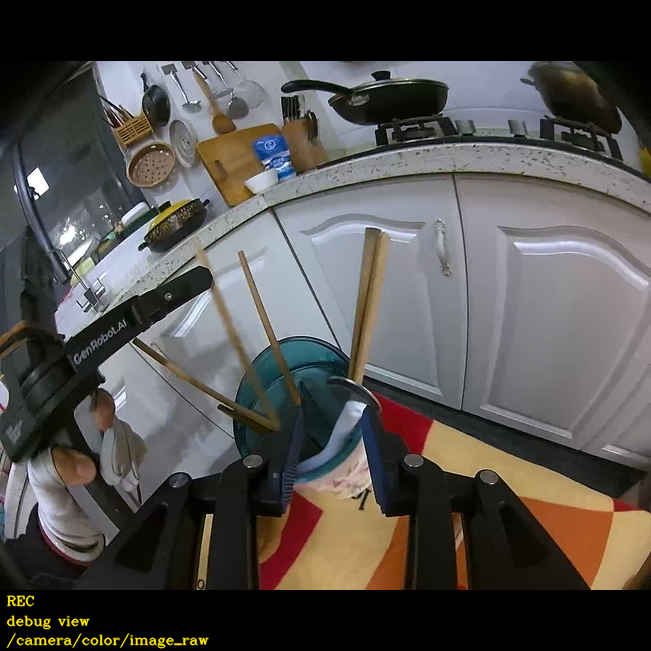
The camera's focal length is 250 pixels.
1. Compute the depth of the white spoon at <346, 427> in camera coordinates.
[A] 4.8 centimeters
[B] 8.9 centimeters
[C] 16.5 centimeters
C
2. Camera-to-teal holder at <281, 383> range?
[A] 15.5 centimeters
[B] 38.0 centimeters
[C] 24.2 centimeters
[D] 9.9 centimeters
C
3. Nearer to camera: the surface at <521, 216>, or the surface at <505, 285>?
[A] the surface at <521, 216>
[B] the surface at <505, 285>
A
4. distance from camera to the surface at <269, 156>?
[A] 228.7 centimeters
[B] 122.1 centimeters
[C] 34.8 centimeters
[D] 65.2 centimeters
D
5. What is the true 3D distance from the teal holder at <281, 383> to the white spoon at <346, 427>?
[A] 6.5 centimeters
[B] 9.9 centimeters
B
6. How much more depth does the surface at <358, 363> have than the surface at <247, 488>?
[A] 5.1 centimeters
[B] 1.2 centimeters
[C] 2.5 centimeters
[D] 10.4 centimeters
D
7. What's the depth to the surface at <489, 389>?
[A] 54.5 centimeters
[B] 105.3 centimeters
A
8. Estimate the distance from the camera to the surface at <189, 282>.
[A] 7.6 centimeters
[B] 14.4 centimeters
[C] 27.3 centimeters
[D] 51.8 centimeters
B
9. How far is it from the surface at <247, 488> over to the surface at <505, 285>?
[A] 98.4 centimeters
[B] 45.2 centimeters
B
